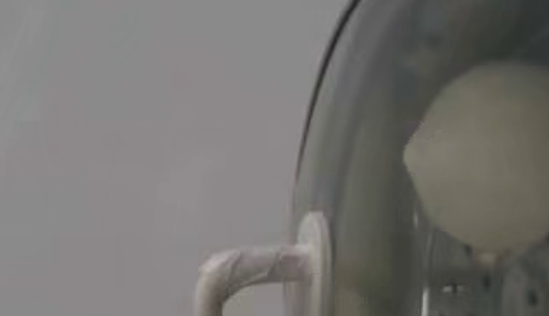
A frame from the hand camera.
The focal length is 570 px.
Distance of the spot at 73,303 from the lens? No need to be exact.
I'd estimate 0.49m.
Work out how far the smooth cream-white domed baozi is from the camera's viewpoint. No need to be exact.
Somewhere near 0.20m.
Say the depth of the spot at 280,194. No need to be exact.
Roughly 0.56m from the viewpoint.
